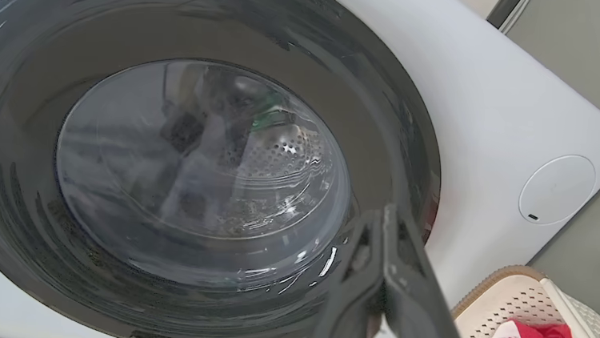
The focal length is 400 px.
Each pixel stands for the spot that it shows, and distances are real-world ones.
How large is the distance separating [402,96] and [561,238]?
0.362 m

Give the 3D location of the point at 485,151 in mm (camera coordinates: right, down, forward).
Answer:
(223, -22, 443)

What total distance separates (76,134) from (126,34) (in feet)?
0.435

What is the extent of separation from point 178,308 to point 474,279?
431 millimetres

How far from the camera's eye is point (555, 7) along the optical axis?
2.267 ft

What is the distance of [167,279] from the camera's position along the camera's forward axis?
1.857 feet

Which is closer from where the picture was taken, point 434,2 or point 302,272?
point 434,2

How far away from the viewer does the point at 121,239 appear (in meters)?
0.528

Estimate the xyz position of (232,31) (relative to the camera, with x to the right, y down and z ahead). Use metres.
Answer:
(-0.056, -0.118, 0.360)

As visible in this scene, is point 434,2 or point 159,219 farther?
point 159,219

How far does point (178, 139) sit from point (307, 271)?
0.745 feet

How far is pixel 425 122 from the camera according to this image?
0.383 metres

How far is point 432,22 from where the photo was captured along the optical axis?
36.7cm

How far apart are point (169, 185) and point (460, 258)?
399mm

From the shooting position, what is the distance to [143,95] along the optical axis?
43.4 cm

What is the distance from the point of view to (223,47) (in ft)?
1.215

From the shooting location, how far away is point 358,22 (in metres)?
0.334

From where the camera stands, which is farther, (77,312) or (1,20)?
(77,312)

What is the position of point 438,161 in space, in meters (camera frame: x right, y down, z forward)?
(0.150, -0.009, 0.409)

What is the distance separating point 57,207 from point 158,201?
9.8 centimetres

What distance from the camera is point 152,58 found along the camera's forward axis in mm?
383
